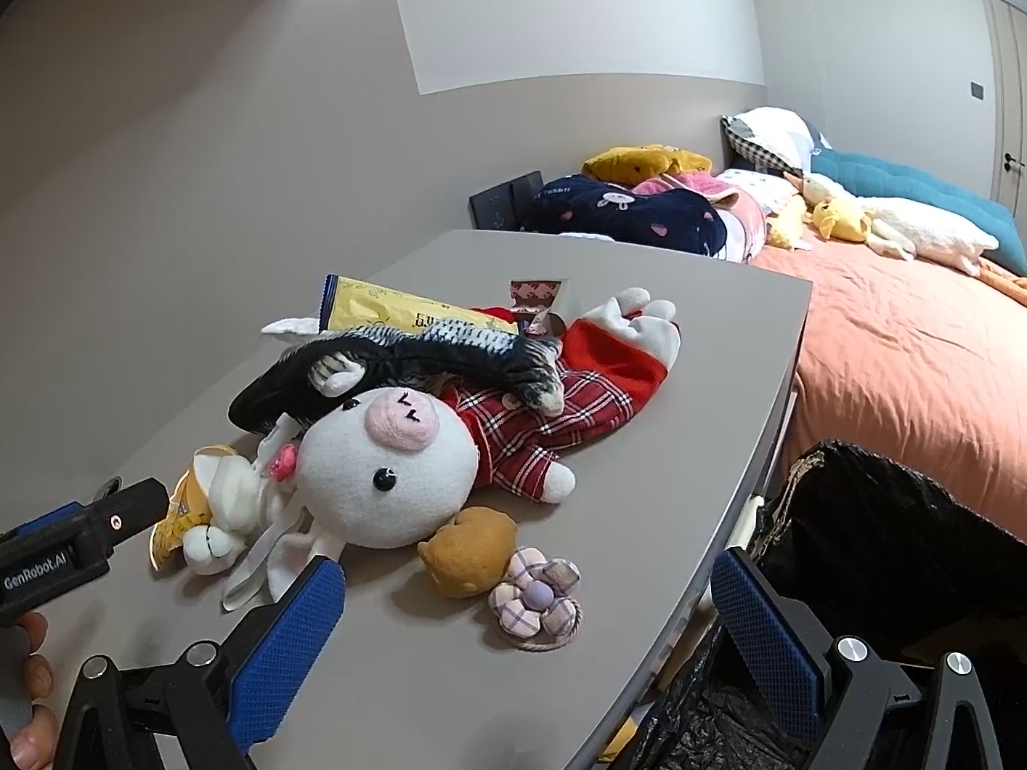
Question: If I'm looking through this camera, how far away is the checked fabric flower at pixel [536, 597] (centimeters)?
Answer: 17.3 cm

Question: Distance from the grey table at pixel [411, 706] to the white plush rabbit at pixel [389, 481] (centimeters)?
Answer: 9.7 cm

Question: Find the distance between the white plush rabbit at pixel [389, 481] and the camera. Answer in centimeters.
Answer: 17.7 cm

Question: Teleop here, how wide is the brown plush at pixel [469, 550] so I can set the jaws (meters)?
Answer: 0.045 m

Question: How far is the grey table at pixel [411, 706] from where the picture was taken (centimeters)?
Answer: 15.7 cm

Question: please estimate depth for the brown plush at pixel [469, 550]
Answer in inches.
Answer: 7.2 in

